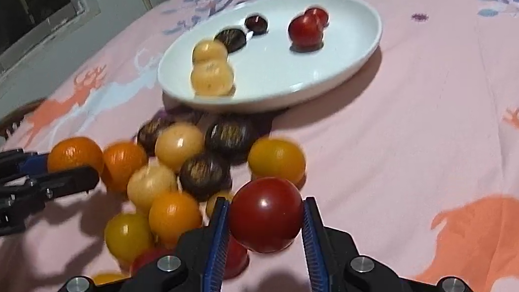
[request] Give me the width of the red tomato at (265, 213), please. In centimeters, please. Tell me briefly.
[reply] A grasp on the red tomato at (265, 213) requires a jaw opening of about 2.7 centimeters.
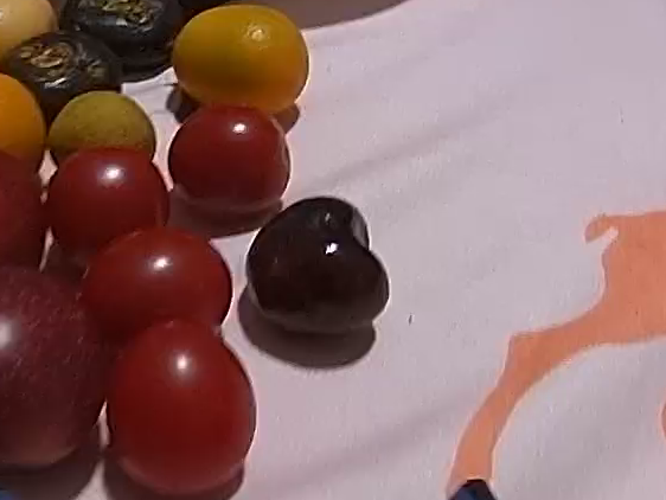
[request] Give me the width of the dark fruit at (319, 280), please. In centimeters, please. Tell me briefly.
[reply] A grasp on the dark fruit at (319, 280) requires a jaw opening of about 2.7 centimeters.
